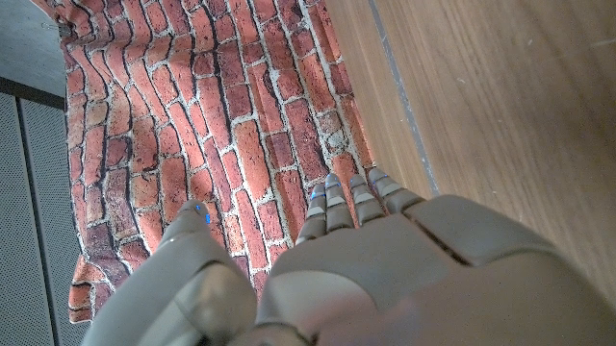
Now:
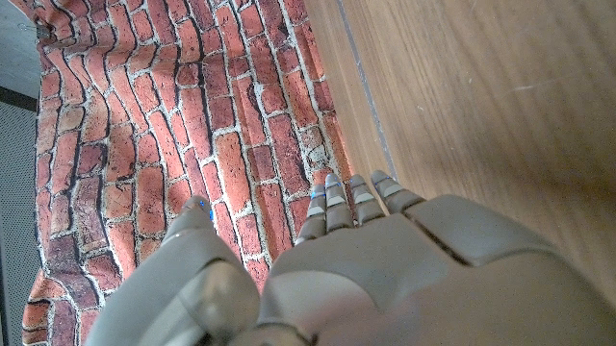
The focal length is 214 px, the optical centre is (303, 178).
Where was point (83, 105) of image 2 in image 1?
[106, 100]
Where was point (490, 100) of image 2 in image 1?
[555, 62]
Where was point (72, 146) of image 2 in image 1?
[100, 140]
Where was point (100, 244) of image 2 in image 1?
[131, 232]
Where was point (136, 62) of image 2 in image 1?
[153, 55]
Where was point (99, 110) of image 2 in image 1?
[121, 104]
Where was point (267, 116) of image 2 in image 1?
[283, 103]
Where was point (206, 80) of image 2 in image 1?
[221, 68]
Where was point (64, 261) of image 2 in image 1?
[101, 248]
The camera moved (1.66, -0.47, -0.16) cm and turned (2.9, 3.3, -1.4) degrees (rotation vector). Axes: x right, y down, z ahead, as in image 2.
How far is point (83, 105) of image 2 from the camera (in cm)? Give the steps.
Same point in image 1: (106, 100)
Lens distortion: small
Without the rotation = (106, 100) rotated by (-2.9, -3.3, 1.4) degrees = (88, 103)
Shift in x = 88 - 83 = 5 px, too small to triangulate
Estimated depth ≈ 66.7 cm
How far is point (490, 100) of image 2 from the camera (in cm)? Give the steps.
Same point in image 1: (555, 62)
Lens distortion: small, but non-square pixels can throw off triangulation
Estimated depth ≈ 11.2 cm
